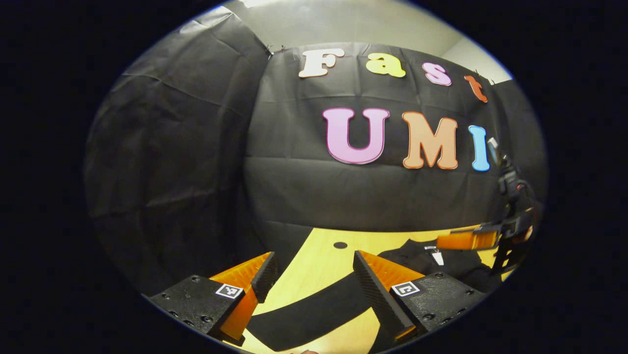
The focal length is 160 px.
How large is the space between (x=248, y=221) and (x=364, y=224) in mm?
604

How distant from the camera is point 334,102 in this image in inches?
26.67

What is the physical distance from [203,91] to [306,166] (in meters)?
0.592

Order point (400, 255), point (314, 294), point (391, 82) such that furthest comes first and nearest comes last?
point (391, 82), point (400, 255), point (314, 294)

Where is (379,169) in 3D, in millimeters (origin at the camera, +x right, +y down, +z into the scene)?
(290, -49, 644)

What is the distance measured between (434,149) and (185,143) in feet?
3.307

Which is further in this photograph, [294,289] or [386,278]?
[294,289]

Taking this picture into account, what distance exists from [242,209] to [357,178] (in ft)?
2.001

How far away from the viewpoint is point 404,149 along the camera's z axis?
60.5 centimetres

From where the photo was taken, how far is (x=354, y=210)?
681 mm

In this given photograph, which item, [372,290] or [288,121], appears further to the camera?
[288,121]

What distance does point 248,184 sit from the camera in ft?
2.552

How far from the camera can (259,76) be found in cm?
72.3

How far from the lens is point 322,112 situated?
2.289ft

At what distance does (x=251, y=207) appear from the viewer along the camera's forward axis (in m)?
0.782

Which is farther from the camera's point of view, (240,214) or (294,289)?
(240,214)

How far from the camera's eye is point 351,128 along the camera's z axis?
668mm

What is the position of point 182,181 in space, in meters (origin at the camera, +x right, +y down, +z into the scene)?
(-0.435, 0.008, 0.376)

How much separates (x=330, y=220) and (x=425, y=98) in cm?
86.8

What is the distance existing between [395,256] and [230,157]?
0.805 metres

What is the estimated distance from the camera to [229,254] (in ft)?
1.991

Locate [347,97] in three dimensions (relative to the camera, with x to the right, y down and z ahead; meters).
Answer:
(0.162, -0.453, 0.655)

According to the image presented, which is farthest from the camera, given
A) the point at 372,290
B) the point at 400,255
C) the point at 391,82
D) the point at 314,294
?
the point at 391,82
